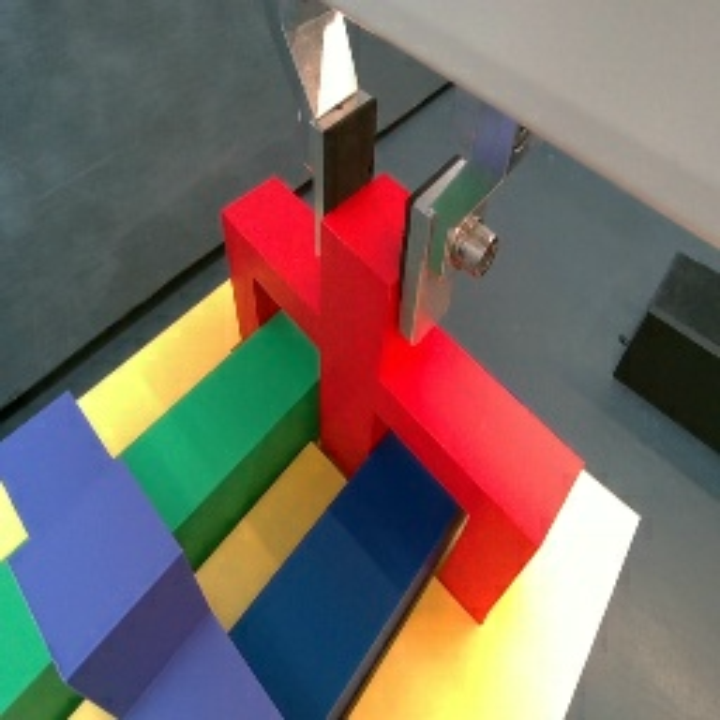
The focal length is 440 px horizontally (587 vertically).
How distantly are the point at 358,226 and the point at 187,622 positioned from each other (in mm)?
102

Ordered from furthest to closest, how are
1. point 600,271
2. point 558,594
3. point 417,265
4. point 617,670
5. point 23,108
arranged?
point 600,271, point 23,108, point 617,670, point 558,594, point 417,265

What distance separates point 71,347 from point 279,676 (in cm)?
24.2

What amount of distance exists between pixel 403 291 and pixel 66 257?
26.9cm

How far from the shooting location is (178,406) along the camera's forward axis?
0.613ft

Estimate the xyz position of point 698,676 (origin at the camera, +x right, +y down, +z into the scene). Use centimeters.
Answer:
(17.1, 11.6, 21.6)

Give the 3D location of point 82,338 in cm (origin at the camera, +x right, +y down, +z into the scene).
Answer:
(-18.3, -1.2, 29.8)

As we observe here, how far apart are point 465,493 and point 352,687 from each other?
0.213 feet

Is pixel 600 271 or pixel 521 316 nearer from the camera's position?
pixel 521 316

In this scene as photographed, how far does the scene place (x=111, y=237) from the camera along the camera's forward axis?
0.309m

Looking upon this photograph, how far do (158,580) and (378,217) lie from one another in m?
0.098

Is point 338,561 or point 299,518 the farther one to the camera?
point 299,518

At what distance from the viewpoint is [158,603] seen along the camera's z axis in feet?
0.370

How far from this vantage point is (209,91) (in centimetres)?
35.1

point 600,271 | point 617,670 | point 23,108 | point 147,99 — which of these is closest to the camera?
point 617,670

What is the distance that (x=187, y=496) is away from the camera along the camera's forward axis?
0.548 ft

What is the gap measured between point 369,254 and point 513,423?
0.063 m

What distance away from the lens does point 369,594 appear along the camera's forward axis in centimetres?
15.1

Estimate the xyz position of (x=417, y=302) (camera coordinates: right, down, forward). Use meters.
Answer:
(0.018, -0.013, 0.123)

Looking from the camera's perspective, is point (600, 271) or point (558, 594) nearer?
point (558, 594)

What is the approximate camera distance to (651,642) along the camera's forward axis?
0.222 meters

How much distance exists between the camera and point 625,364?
11.73 inches

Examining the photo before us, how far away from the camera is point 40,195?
286mm
